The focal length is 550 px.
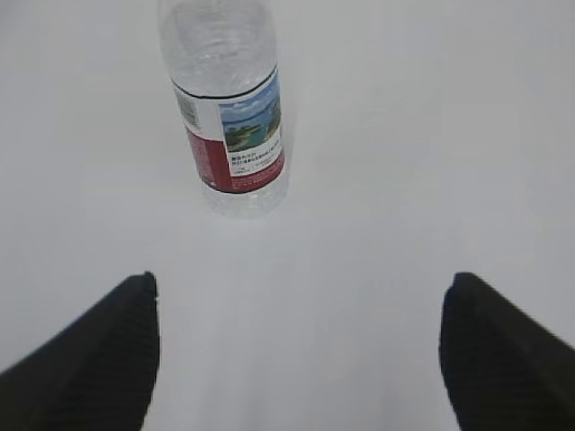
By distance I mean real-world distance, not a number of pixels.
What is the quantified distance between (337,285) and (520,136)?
19.7 cm

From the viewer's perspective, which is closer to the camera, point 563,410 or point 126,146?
point 563,410

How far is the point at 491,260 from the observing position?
37.0 centimetres

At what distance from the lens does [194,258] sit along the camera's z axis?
1.242 ft

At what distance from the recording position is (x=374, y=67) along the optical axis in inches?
18.83

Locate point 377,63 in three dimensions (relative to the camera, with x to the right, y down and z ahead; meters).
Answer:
(0.081, -0.136, 0.481)

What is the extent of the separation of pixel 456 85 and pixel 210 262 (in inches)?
10.22

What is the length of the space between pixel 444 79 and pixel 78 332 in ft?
1.42

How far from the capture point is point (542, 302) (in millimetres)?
352

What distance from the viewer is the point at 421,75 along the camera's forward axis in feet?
1.55

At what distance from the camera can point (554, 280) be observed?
1.182 feet

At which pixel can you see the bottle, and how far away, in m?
[221,76], 0.287 m

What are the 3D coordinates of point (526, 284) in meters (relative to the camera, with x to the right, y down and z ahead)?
(0.156, 0.045, 0.359)

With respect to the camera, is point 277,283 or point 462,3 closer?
point 277,283

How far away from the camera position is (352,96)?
45.9cm

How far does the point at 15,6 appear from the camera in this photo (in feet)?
1.77

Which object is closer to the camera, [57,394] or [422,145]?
[57,394]

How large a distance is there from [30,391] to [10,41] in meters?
0.52
